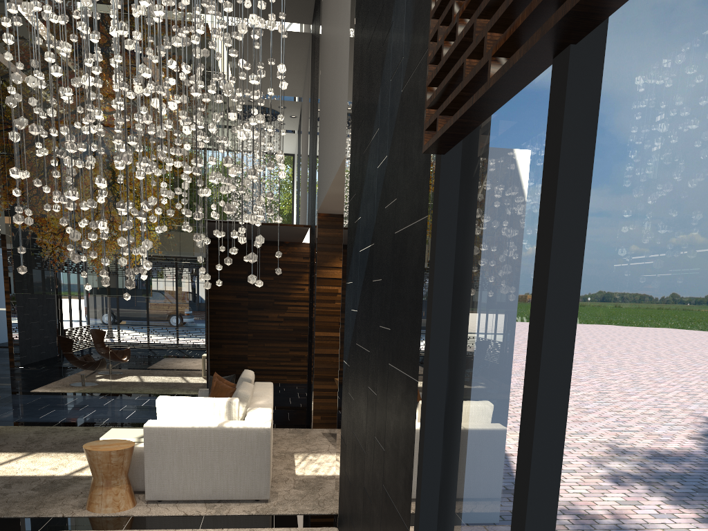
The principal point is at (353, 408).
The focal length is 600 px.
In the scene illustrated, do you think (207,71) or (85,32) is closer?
(85,32)

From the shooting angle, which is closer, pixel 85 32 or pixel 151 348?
pixel 85 32

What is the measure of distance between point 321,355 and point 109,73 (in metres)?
4.33

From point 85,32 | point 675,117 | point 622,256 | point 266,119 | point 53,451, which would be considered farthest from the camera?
point 266,119

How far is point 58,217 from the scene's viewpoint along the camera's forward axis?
7568 millimetres

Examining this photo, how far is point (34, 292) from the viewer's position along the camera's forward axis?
25.3 feet

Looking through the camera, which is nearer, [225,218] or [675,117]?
[675,117]

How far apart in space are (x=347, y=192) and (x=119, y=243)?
1924 millimetres

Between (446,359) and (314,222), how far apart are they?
21.9 feet

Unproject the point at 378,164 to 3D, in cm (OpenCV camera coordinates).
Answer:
(12, -121, 297)

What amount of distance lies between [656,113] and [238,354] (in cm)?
1150

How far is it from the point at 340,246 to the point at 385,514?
18.4 ft

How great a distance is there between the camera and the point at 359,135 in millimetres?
3660

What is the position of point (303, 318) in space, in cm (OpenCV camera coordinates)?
(-101, -182, 1199)

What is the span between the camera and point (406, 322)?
2290 millimetres

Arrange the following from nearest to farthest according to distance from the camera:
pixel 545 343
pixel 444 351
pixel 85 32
pixel 545 343, pixel 444 351, pixel 85 32

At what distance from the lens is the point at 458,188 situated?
163cm

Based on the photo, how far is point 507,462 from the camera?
4.15 feet

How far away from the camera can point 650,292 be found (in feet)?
2.58

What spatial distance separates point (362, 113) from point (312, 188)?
5.17m

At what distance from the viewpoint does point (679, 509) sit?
0.73m

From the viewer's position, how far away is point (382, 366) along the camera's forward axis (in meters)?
2.80

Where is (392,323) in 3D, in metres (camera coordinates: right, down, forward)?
(0.16, -0.36, 2.56)
